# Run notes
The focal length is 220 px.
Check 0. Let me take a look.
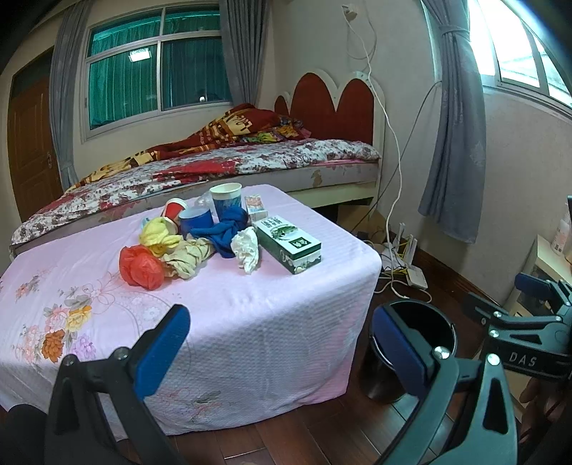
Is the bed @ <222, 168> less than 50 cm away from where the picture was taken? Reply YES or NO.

NO

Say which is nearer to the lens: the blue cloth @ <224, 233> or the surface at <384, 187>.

the blue cloth @ <224, 233>

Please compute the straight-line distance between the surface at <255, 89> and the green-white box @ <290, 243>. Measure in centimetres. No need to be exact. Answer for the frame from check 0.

221 cm

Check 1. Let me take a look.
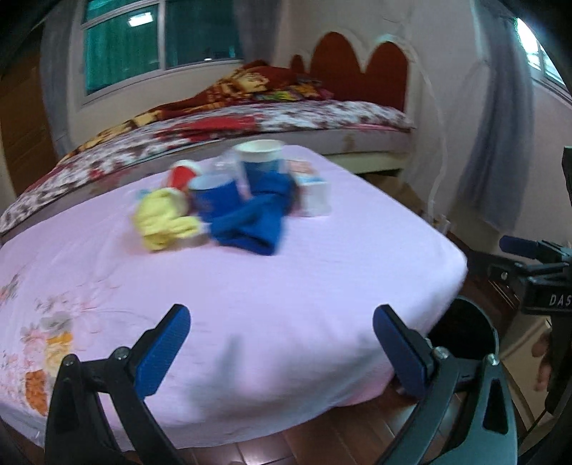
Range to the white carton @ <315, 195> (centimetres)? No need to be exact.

28 cm

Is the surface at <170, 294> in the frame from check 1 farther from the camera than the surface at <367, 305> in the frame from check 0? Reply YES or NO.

NO

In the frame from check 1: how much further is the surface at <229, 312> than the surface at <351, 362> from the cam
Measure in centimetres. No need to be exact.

4 cm

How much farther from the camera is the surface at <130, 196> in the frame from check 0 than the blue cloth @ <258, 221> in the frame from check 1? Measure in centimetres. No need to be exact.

39 cm

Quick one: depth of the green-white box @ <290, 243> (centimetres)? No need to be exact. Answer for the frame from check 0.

33 cm

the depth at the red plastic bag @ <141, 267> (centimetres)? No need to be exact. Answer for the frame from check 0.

28 cm

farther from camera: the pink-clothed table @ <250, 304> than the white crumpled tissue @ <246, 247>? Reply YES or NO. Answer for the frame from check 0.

NO

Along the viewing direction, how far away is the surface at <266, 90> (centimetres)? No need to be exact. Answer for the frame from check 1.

117 cm

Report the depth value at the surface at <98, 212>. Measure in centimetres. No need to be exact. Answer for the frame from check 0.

58 cm

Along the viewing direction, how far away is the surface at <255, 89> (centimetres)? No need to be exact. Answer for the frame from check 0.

184 cm

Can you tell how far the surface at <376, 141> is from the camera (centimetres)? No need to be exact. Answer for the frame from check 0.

104 cm

